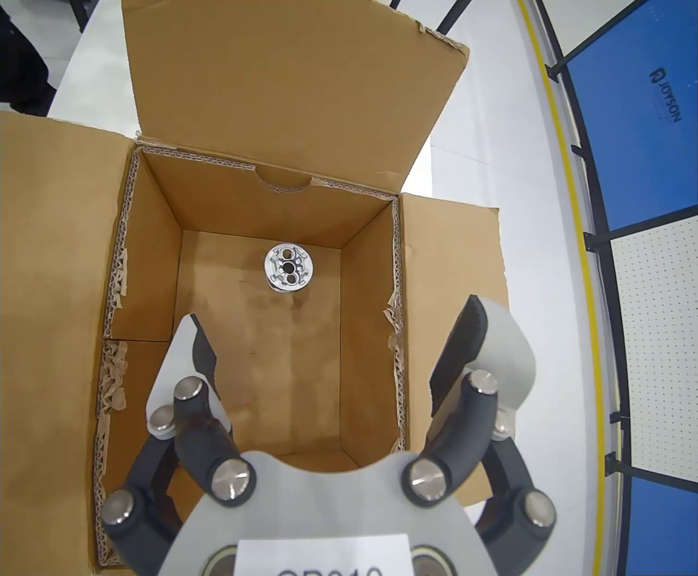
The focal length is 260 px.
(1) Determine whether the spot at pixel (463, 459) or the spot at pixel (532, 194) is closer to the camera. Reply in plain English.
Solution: The spot at pixel (463, 459) is nearer.
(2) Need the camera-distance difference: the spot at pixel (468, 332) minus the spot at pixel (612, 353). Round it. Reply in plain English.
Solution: Close to -59 inches.
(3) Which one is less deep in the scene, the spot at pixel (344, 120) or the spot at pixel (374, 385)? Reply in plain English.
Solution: I'd say the spot at pixel (344, 120).
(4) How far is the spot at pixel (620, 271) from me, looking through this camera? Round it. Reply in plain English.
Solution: Somewhere near 61 inches.
